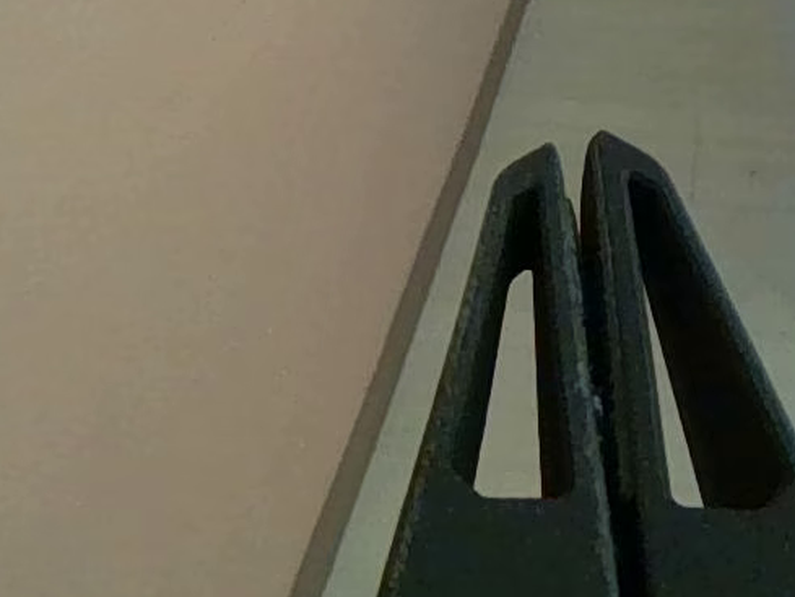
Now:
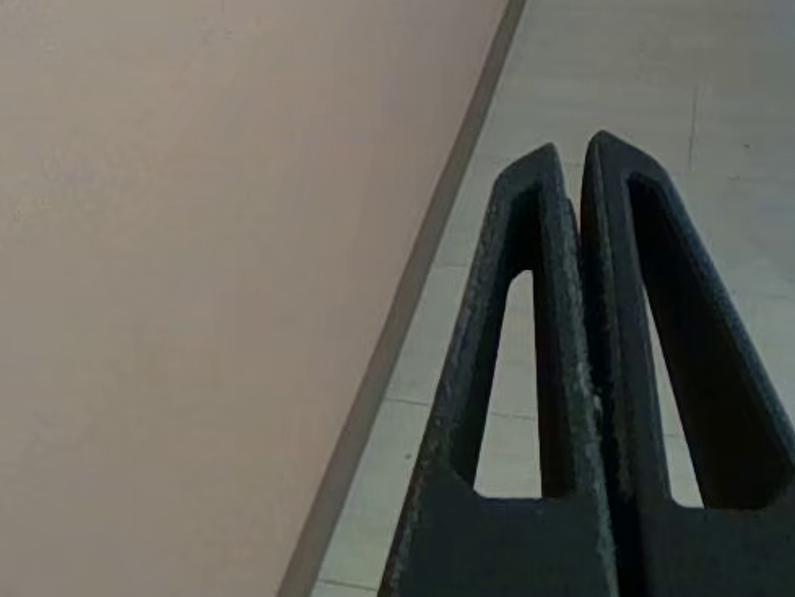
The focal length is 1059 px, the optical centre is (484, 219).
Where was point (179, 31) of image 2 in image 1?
[145, 89]
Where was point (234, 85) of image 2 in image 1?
[209, 139]
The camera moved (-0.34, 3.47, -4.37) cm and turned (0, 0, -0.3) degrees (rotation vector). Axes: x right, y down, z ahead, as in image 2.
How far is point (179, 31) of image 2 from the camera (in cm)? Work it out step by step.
Match in image 1: (145, 89)
Lens distortion: small
Without the rotation = (145, 89) rotated by (0, 0, 0.3) degrees = (146, 87)
Shift in y = 87 - 31 = 56 px
Pixels from centre = 87 - 219 = -132 px
Depth = (focal length * move down - pixels from centre * move ahead) / shift = (1059 * 3.47 - (-132) * (-4.37)) / 56 = (3674.73 - 576.84) / 56 = 3097.89 / 56 = 55.3 cm
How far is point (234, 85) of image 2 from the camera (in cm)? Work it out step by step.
Match in image 1: (209, 139)
Lens distortion: small
Without the rotation = (209, 139) rotated by (0, 0, 0.3) degrees = (209, 138)
Shift in y = 138 - 85 = 53 px
Pixels from centre = 138 - 219 = -81 px
Depth = (focal length * move down - pixels from centre * move ahead) / shift = (1059 * 3.47 - (-81) * (-4.37)) / 53 = (3674.73 - 353.97) / 53 = 3320.76 / 53 = 62.7 cm
